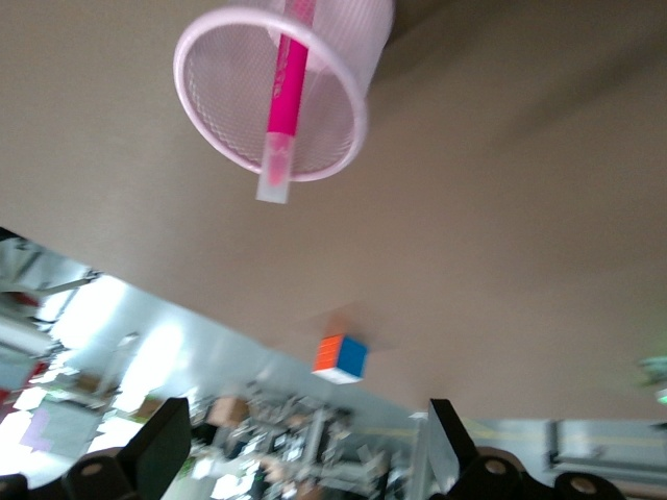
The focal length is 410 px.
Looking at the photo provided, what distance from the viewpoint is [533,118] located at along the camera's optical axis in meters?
0.262

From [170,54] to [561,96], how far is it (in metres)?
0.261

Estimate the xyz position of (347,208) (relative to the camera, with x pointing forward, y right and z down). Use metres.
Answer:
(0.388, 0.010, -0.044)

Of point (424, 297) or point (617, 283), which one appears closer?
point (617, 283)

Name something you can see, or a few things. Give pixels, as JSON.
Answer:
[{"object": "pink cup", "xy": [269, 93]}]

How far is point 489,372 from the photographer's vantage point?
2.254 feet

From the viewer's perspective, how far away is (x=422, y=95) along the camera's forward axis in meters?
0.266

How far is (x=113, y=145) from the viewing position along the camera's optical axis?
15.10 inches

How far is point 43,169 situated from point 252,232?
0.792ft

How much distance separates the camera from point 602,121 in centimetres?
25.3

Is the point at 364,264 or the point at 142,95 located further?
the point at 364,264

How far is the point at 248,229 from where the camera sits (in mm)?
460

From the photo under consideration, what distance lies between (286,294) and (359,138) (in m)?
0.420

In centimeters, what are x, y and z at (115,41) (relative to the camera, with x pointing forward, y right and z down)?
(28.2, -15.6, -15.1)

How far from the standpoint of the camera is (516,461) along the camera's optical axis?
11.0cm

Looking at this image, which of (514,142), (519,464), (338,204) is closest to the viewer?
(519,464)

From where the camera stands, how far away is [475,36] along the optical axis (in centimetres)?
22.7

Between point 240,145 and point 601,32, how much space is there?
7.83 inches
